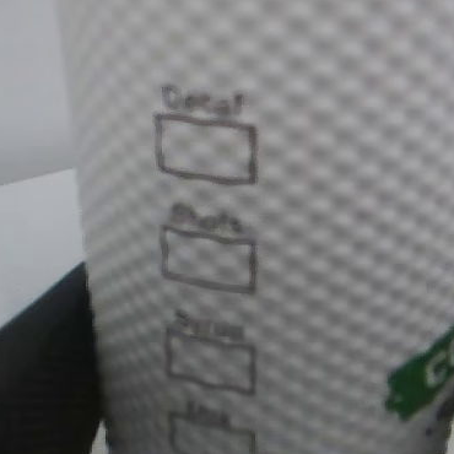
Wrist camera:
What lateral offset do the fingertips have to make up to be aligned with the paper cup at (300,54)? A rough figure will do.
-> Right by 1 mm
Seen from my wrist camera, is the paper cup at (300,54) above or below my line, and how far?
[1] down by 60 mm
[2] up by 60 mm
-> [2]
